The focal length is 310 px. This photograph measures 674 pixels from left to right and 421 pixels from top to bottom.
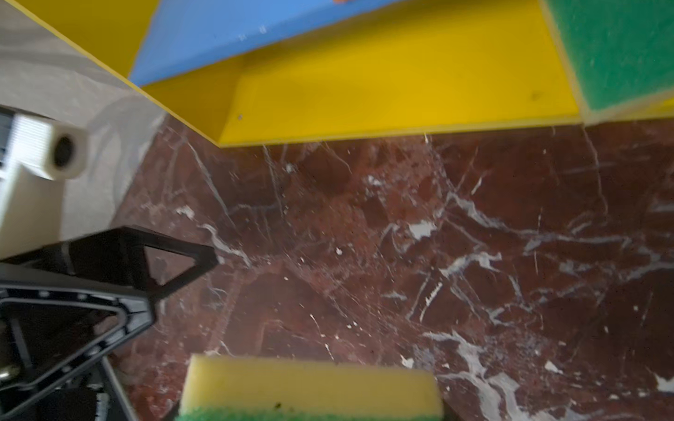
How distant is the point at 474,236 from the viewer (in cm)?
25.2

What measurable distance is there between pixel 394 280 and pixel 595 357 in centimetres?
12.9

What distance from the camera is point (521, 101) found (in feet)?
0.85

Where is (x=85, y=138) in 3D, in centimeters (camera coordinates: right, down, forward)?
(-16.9, -4.5, 19.8)

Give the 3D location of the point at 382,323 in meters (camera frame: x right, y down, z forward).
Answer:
(0.036, 0.088, 0.260)

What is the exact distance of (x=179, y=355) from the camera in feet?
1.18

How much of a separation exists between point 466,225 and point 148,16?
1.309 ft

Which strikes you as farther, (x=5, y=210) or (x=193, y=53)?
(x=193, y=53)

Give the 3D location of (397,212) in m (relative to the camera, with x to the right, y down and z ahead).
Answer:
(0.052, 0.003, 0.289)

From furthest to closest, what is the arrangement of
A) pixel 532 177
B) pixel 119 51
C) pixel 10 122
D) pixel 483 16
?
pixel 119 51, pixel 483 16, pixel 532 177, pixel 10 122

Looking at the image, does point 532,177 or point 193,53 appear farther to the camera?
point 193,53

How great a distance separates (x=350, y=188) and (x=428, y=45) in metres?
0.15

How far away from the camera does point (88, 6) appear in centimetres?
30.1

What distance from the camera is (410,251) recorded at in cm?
27.1

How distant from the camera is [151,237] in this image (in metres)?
0.23

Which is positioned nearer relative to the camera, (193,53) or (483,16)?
(193,53)

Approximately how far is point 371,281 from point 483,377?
103 millimetres

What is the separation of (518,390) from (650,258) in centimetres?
10.6

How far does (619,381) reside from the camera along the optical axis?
0.623 ft

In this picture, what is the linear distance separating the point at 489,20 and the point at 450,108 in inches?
3.16

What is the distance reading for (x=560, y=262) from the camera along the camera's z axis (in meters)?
0.22

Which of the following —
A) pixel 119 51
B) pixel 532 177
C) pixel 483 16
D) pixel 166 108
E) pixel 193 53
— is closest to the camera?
pixel 532 177

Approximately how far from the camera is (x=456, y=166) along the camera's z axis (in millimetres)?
277
